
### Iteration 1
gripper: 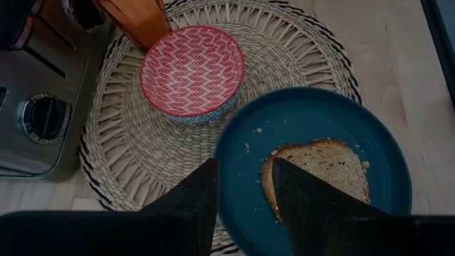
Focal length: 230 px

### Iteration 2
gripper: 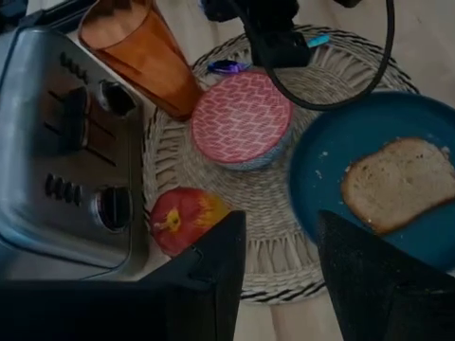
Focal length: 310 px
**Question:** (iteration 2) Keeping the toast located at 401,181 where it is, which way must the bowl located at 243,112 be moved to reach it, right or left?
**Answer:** Right

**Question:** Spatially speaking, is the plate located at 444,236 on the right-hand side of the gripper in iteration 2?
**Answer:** Yes

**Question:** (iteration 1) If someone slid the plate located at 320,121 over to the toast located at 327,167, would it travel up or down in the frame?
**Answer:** Down

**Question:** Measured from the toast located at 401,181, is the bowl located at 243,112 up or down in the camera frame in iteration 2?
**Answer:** Up

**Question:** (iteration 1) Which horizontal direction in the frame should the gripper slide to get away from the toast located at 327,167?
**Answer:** Left

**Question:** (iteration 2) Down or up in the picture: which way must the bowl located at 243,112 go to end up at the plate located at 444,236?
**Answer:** Down

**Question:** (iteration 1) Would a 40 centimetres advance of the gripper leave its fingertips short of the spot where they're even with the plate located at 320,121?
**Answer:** No

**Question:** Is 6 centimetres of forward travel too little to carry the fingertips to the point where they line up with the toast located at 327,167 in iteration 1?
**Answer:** Yes

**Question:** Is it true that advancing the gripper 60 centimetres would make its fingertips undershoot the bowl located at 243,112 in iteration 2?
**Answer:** No

